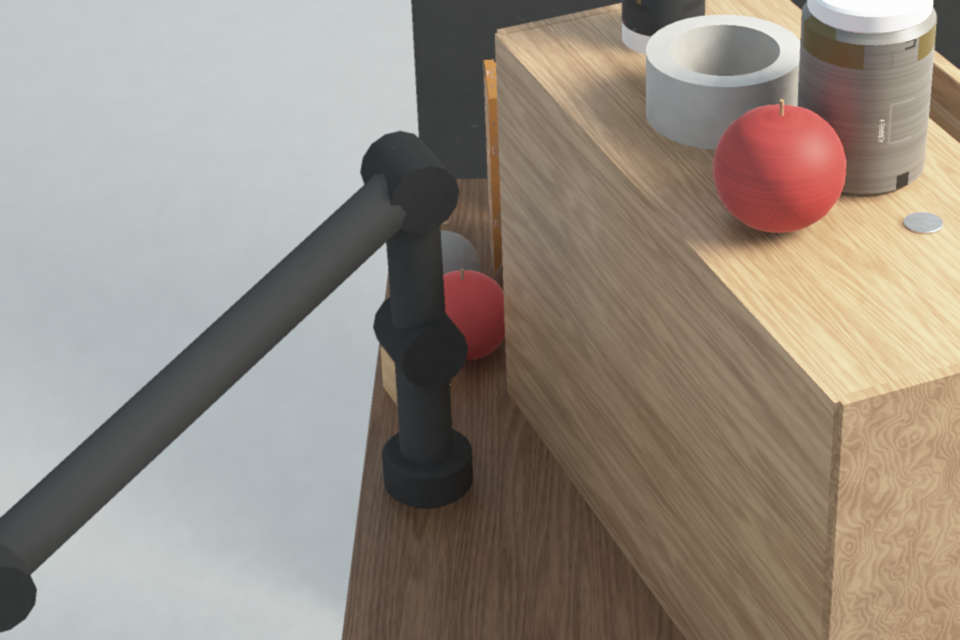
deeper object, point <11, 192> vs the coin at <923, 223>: point <11, 192>
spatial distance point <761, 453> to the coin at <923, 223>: 0.18 m
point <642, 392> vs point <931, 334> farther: point <642, 392>
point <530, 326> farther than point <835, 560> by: 0.42 m
